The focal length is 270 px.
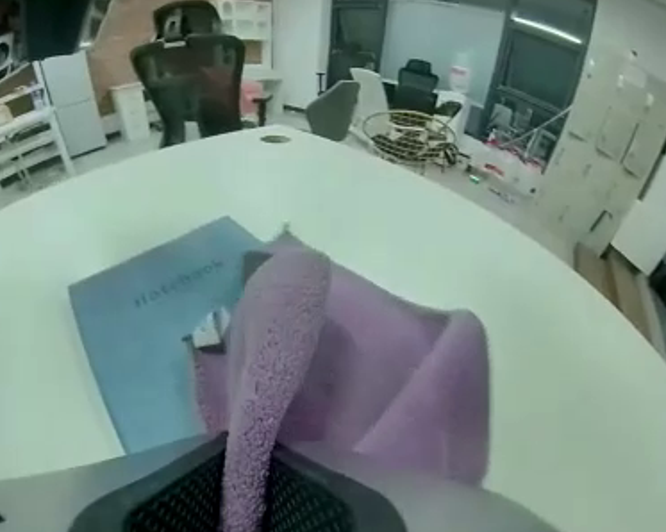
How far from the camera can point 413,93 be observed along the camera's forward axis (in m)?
3.289

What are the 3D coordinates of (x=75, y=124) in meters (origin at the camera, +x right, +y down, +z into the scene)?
(-2.849, -1.871, 2.095)

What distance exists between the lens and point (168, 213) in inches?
9.82

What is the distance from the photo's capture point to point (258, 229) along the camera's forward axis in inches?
9.93

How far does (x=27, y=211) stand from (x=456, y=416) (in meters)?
0.505

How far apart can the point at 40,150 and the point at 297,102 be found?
390.0 cm

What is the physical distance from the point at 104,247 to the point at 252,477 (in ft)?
0.787

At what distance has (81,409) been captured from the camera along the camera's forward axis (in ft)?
0.302

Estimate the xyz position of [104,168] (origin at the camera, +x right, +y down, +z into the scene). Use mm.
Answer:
(-347, -173, 319)

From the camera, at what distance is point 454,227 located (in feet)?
1.083

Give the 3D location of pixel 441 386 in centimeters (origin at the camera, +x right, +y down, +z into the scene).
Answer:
(6.8, 6.9, 15.4)

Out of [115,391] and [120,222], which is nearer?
[115,391]

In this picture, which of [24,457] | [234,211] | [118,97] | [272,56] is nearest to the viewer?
[24,457]

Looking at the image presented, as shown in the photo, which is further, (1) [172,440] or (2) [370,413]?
(2) [370,413]

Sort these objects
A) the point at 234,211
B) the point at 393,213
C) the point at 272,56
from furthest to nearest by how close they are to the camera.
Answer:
the point at 272,56 → the point at 393,213 → the point at 234,211

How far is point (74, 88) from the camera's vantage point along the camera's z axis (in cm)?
190.8

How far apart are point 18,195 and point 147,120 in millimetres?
1967

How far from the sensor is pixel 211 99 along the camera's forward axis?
3.367 ft

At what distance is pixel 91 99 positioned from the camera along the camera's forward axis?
2.142 m

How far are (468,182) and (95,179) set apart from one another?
136.73 inches

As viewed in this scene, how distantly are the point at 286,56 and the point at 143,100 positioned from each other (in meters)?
2.516

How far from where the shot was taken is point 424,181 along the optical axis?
423mm

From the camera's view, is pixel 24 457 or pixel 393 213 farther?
pixel 393 213
